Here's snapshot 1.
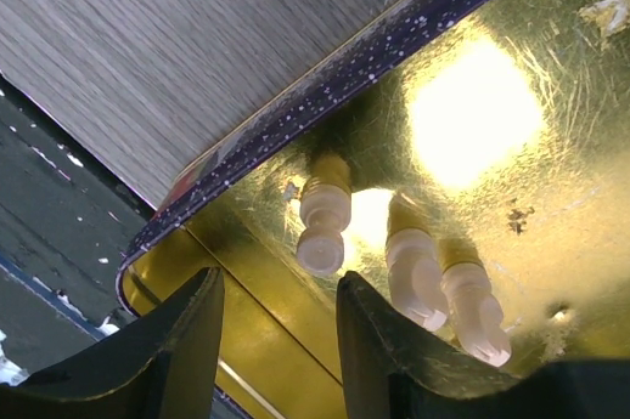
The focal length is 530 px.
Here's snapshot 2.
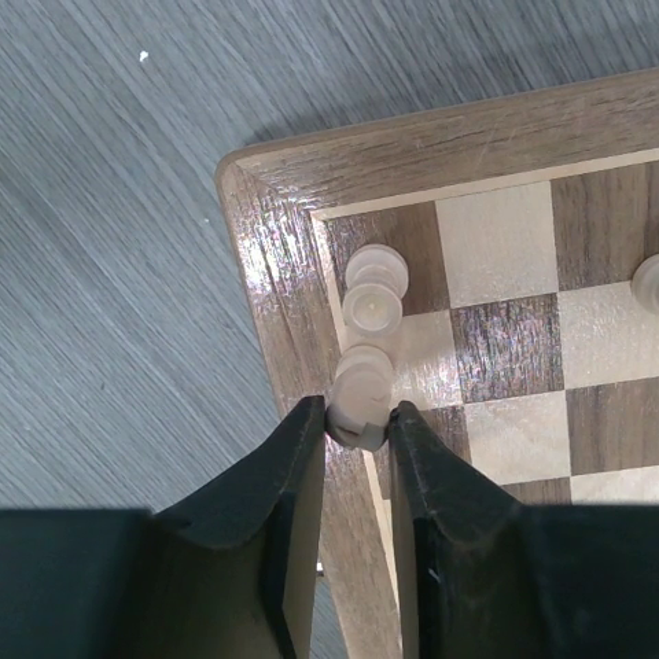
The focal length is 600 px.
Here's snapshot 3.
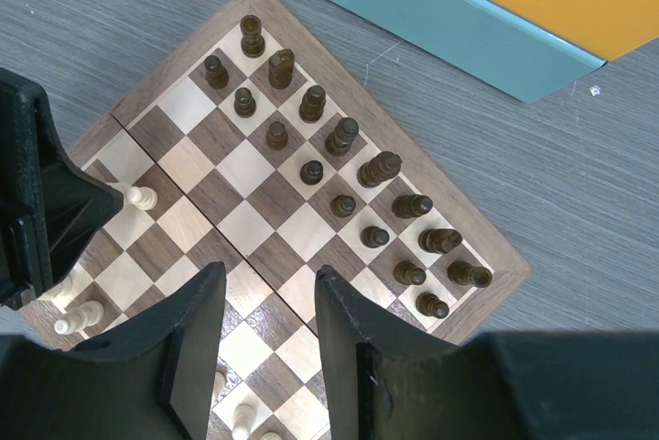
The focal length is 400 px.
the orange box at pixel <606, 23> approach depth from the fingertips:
13 centimetres.
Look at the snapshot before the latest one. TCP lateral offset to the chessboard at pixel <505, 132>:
Right: 4 centimetres.
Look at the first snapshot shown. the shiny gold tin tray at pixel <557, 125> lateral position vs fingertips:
Right: 8 centimetres.
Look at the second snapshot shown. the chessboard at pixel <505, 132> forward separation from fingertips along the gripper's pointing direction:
5 centimetres.
